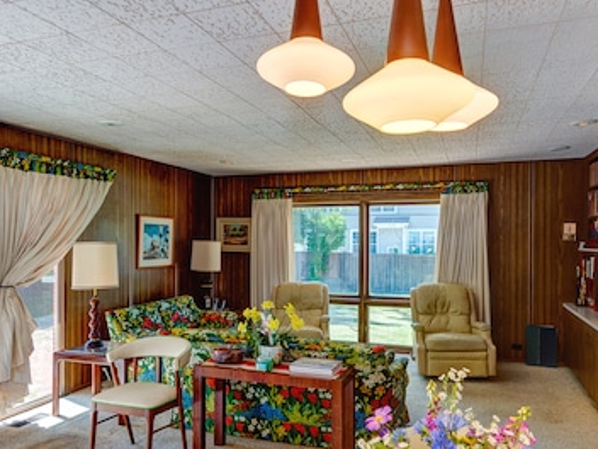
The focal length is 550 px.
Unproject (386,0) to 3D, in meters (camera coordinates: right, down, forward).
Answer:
(0.32, -0.87, 2.26)

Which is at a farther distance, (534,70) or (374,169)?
(374,169)

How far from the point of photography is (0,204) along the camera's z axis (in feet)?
12.7

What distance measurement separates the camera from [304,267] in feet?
24.4

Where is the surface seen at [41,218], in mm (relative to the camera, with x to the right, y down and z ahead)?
(-2116, -49, 4271)

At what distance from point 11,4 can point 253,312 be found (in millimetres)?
2285

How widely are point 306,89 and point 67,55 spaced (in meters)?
1.88

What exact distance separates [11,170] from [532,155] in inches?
206

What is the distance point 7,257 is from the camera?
3929 mm

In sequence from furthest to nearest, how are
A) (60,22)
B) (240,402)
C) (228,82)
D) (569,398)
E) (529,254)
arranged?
(529,254) > (569,398) > (240,402) > (228,82) > (60,22)

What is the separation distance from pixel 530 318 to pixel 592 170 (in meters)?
1.74

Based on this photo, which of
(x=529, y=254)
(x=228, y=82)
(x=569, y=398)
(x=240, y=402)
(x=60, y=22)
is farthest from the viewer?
(x=529, y=254)

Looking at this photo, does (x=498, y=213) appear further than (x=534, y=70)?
Yes

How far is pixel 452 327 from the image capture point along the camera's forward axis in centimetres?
636

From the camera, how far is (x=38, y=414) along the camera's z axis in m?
4.20

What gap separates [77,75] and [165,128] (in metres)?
1.39

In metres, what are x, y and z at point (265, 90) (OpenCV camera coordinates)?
(-0.22, -0.81, 3.40)

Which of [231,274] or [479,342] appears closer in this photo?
[479,342]

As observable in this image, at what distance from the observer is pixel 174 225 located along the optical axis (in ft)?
21.3

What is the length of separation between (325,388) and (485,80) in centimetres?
202

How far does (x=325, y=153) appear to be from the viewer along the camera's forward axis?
19.0 feet

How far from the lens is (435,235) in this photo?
700 centimetres

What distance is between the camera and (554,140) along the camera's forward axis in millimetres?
5456
